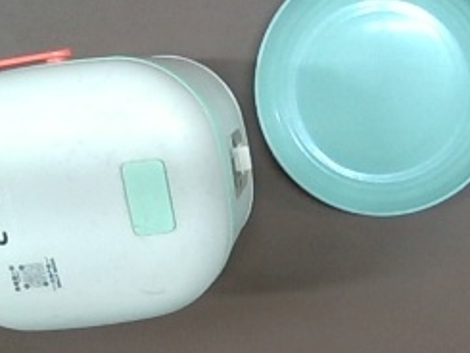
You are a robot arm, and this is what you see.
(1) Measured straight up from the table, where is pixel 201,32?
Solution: about 0.0 inches
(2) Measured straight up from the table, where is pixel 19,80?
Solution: about 6.9 inches
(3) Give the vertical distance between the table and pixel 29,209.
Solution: about 7.4 inches
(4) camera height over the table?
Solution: about 23.8 inches
